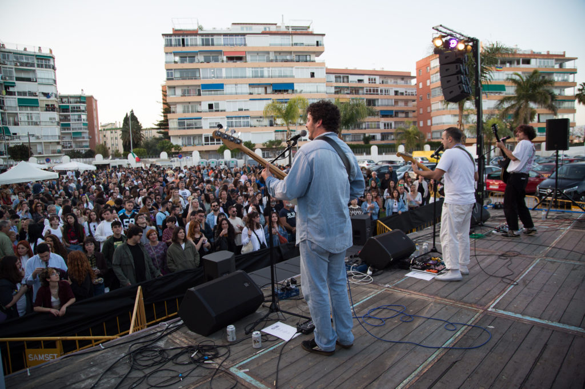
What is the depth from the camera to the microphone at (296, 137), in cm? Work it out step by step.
Opposite edges: (286, 143), (305, 130)
Physical size parallel to the image plane ≈ 23.8 cm
Size in the image = sqrt((305 - 286)^2 + (143 - 130)^2) = 23 px
Focal length ≈ 340 px
Distance from the camera = focal length * physical size / size in the image = 340 * 23.8 / 23 = 351.8 cm
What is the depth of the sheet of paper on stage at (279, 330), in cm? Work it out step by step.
Opposite edges: (261, 330), (297, 331)
Physical size parallel to the image plane ≈ 34.7 cm
Size in the image = sqrt((297 - 261)^2 + (331 - 330)^2) = 36 px
Distance from the camera = focal length * physical size / size in the image = 340 * 34.7 / 36 = 327.7 cm
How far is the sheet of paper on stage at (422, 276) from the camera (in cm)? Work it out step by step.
Opposite edges: (407, 273), (434, 278)
Physical size parallel to the image plane ≈ 36.2 cm
Size in the image = sqrt((434 - 407)^2 + (278 - 273)^2) = 27 px
Distance from the camera = focal length * physical size / size in the image = 340 * 36.2 / 27 = 455.9 cm
